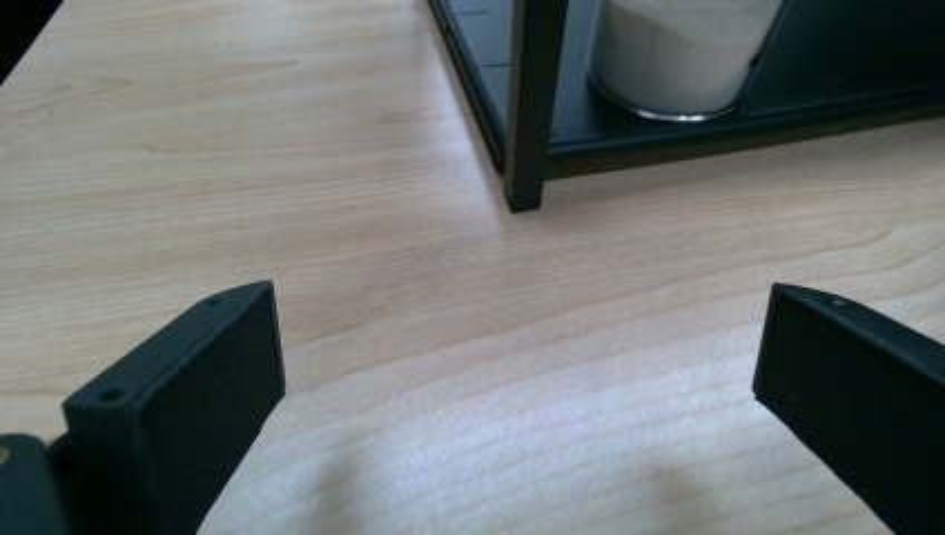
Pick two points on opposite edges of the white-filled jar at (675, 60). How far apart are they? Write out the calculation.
True span ≈ 5.2 cm
Endpoints: (589, 60), (752, 60)
Apparent span = 752 - 589 = 163 px
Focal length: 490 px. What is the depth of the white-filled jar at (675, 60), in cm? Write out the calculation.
Distance from the camera = focal length · true span / apparent span = 490 · 5.2 / 163 = 15.6 cm
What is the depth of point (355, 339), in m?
0.13
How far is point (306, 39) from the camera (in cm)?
23.2
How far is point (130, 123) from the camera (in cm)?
19.2
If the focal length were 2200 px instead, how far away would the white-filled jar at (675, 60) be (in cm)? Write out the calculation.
Distance from the camera = focal length · true span / apparent span = 2200 · 5.2 / 163 = 70.2 cm
